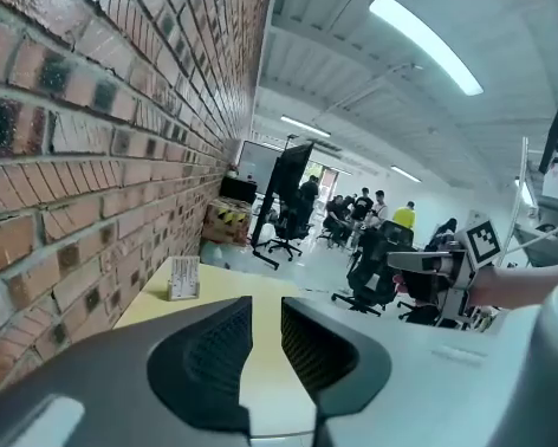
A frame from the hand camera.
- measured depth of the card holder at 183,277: 0.51 m.
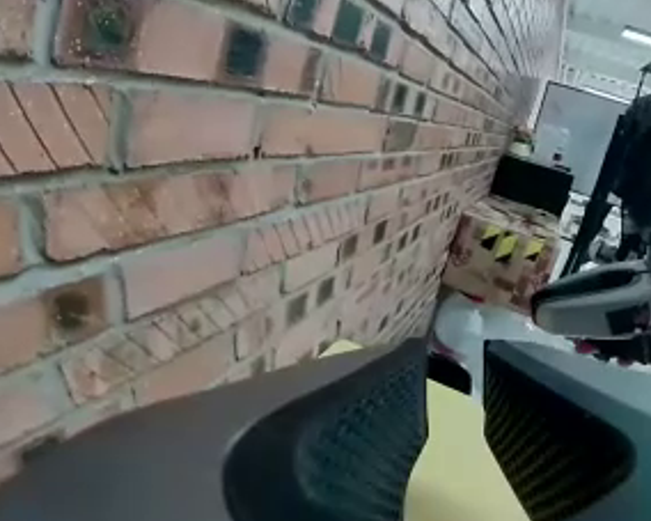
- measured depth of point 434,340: 1.52 m.
